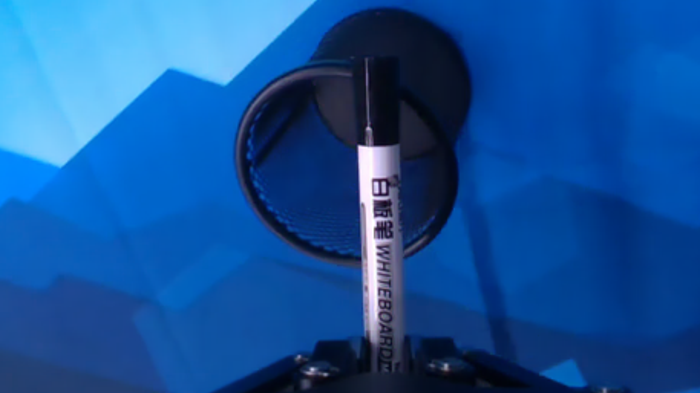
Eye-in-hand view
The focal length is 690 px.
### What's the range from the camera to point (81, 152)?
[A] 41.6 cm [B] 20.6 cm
[A] 41.6 cm

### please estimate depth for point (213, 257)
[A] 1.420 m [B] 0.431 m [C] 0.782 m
[B] 0.431 m

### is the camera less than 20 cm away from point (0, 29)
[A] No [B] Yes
[A] No

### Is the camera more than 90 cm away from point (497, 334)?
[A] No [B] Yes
[A] No

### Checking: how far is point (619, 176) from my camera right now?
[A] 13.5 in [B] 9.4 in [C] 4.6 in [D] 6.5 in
[A] 13.5 in

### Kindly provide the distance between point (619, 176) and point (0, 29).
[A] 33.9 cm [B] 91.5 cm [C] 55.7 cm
[A] 33.9 cm

